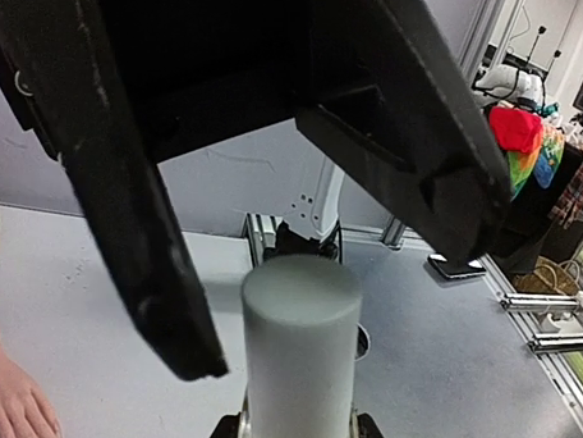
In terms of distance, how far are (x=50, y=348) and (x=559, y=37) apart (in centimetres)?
581.0

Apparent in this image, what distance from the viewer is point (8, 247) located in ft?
1.967

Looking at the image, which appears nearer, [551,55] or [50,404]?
[50,404]

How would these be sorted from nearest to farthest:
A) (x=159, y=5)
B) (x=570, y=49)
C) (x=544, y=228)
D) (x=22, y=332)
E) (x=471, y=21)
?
(x=159, y=5) → (x=22, y=332) → (x=471, y=21) → (x=544, y=228) → (x=570, y=49)

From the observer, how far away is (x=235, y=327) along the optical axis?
0.622 meters

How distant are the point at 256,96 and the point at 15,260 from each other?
637 mm

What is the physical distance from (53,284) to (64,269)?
3.8cm

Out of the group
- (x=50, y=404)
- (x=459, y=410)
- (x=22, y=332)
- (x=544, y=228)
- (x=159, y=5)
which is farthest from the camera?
(x=544, y=228)

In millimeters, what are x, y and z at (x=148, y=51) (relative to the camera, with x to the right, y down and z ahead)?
(-35, -40, 96)

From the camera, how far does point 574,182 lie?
1353 millimetres

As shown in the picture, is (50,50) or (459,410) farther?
(459,410)

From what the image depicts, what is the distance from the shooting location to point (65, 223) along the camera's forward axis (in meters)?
0.693

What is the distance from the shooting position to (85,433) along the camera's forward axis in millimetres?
412

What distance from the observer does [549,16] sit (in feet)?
13.697

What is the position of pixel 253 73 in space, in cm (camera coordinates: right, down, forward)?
(-1.0, -3.8, 11.1)

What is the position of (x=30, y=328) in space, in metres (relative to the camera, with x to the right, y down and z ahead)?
(-0.349, 0.147, 0.499)

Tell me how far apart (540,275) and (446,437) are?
69.79 inches

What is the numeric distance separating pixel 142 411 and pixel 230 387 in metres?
0.120

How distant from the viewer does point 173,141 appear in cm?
11.5

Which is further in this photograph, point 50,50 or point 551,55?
point 551,55

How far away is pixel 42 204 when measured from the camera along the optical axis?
71.7 cm

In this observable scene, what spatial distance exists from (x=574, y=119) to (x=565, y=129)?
0.416 meters

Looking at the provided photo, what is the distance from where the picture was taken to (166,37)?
0.314 feet
